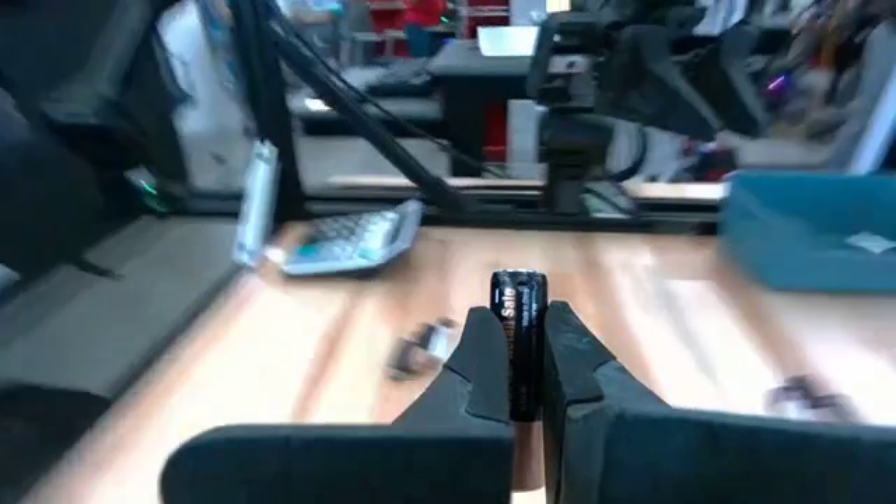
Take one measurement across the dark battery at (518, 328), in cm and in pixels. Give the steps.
Actual size ≈ 3.3 cm
Edge pixels: (518, 270), (518, 420)
Apparent size = 420 − 270 = 150 px
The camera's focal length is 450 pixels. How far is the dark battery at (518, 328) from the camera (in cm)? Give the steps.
Depth = focal length × actual size ÷ apparent size = 450 × 3.3 ÷ 150 = 9.9 cm
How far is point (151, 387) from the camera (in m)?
0.35
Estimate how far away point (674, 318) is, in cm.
42.1
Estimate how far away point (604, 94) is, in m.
0.29
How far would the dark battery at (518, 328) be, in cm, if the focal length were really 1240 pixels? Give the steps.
Depth = focal length × actual size ÷ apparent size = 1240 × 3.3 ÷ 150 = 27.3 cm
